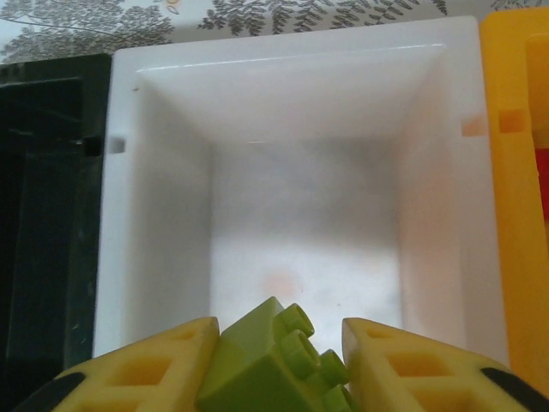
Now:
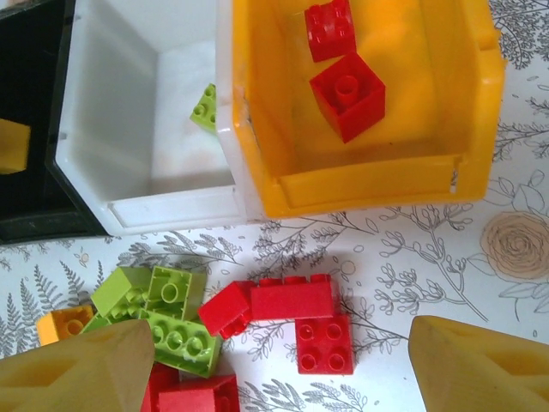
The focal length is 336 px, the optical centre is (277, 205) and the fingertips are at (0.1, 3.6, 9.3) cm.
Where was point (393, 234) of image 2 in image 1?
out of view
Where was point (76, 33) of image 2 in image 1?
[115, 181]
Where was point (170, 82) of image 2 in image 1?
[238, 202]
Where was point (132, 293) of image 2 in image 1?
out of view
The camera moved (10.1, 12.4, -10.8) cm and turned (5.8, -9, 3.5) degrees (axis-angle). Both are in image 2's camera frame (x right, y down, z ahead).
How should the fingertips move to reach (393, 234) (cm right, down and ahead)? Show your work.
Same point in image 1: out of view, so can't triangulate
Depth by eye ~ 21.0 cm
Right of the camera = (x - centre x) * depth / focal length = (393 - 277) * 21.0 / 336 = 7.2 cm
Down from the camera = (y - centre y) * depth / focal length = (234 - 205) * 21.0 / 336 = 1.8 cm
From the fingertips = (right, down, depth) - fingertips = (7.2, 1.8, 21.0) - (0.1, 3.6, 9.3) = (7.1, -1.8, 11.7) cm
Between the fingers? no
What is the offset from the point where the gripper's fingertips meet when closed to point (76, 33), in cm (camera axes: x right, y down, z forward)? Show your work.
Same point in image 1: (115, 181)
Lens distortion: small
Corrected for the turn = (115, 181) rotated by (-5.8, 9, -3.5) degrees = (176, 223)
Shift in y = 223 - 33 = 190 px
Pixels from centre = 223 - 205 = 18 px
Depth = (focal length * move down - pixels from centre * move ahead) / shift = (336 * 12.4 - 18 * (-10.8)) / 190 = (4166.4 - (-194.4)) / 190 = 4360.8 / 190 = 23.0 cm
Right of the camera ~ -14.0 cm
Down from the camera ~ -12.0 cm
From the fingertips = (right, down, depth) - fingertips = (-14.0, -12.0, 23.0) - (0.1, 3.6, 9.3) = (-14.1, -15.6, 13.7) cm
Between the fingers? no
